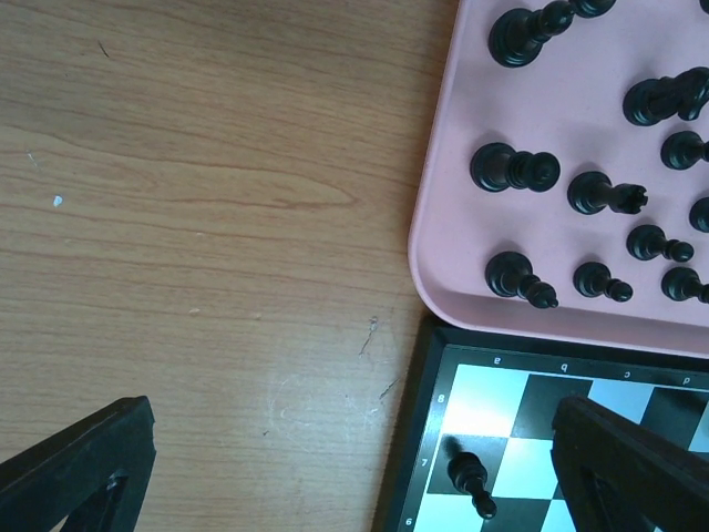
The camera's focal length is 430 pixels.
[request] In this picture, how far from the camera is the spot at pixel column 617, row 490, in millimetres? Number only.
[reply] 74
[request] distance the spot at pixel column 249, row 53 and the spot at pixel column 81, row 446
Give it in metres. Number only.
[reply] 0.133
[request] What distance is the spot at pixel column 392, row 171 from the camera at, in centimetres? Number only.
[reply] 16.9
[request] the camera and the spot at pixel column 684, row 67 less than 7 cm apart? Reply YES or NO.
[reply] NO
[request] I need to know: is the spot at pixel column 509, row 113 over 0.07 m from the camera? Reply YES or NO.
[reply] YES
